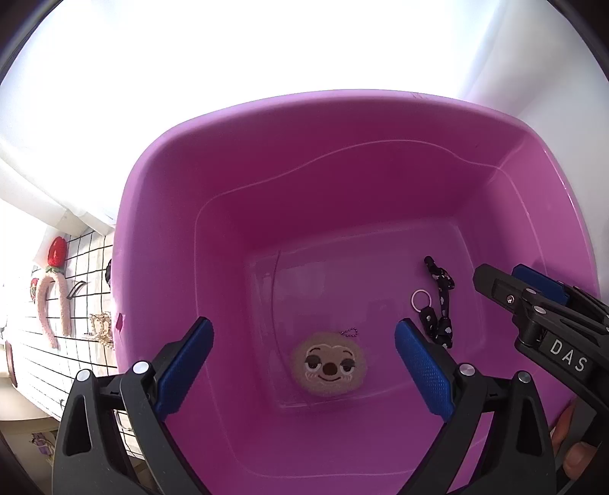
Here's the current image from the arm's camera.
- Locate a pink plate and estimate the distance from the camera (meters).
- no pink plate in this image
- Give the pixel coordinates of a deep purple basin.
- [343, 171]
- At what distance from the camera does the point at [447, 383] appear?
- roughly 0.060 m
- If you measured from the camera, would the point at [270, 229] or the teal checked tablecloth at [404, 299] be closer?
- teal checked tablecloth not visible
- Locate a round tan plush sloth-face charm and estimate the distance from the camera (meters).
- [329, 364], 0.206 m
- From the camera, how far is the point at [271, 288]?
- roughly 0.265 m
